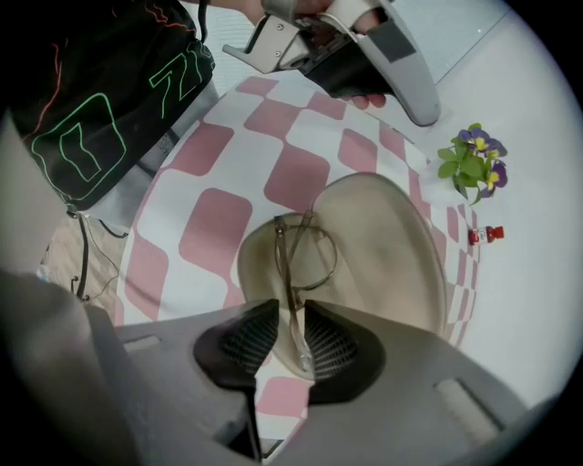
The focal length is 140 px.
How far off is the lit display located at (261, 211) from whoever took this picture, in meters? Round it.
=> lit display not visible
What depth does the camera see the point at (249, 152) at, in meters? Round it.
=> 0.17 m
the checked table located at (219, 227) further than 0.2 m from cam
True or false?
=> false
